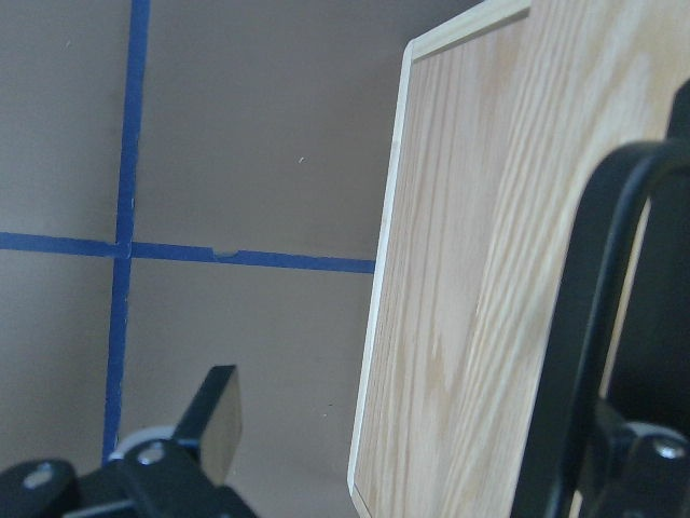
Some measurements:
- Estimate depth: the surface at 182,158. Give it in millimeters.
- 313 mm.
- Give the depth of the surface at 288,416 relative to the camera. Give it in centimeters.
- 36.7 cm.
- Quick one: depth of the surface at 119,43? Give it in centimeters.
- 29.1 cm.
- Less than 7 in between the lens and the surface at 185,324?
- No.
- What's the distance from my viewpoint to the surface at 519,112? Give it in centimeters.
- 21.5 cm.
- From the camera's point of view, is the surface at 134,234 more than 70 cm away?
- No.
